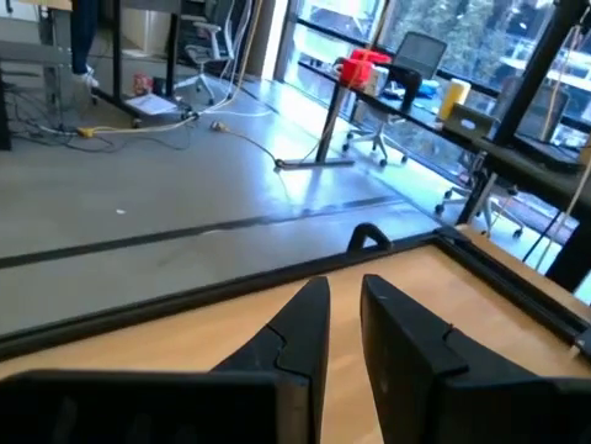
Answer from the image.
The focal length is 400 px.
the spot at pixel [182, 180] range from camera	2.6 metres
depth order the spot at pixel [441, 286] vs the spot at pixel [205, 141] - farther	the spot at pixel [205, 141]
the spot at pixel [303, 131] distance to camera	3.9 metres
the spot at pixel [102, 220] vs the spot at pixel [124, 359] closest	the spot at pixel [124, 359]
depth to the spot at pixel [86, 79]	3.3 metres
